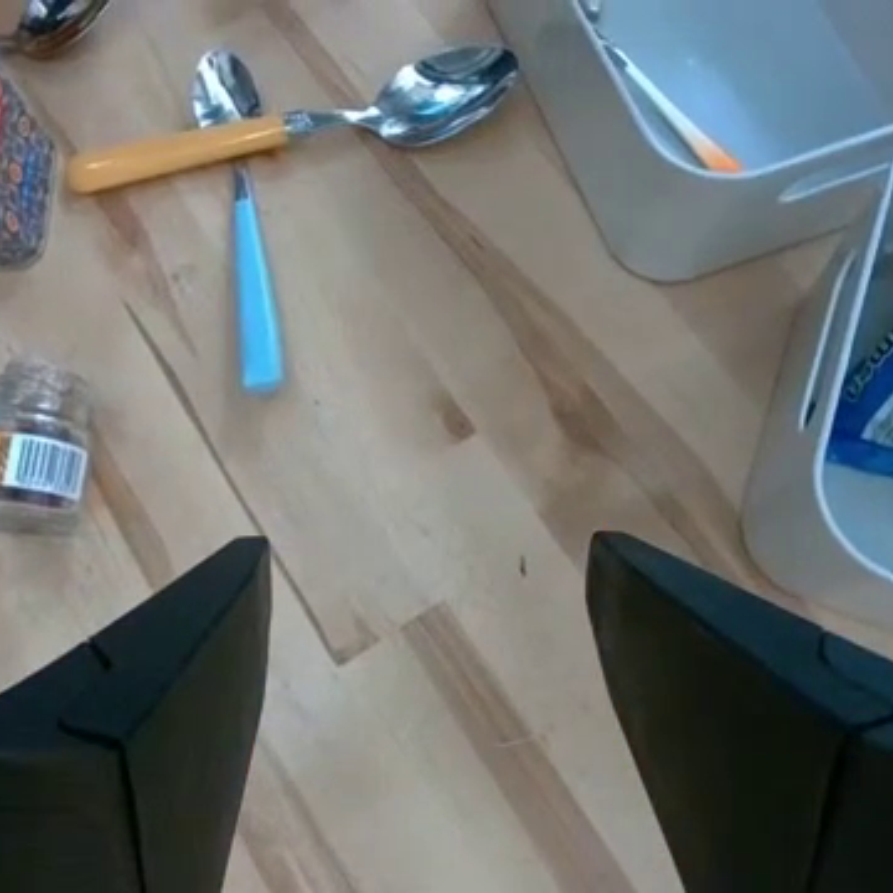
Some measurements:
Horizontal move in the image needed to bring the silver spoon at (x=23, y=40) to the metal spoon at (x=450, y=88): right.
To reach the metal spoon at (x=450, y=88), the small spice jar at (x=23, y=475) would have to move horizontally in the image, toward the right.
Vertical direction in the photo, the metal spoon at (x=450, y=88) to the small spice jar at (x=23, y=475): down.
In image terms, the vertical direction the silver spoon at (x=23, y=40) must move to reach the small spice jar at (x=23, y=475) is down.
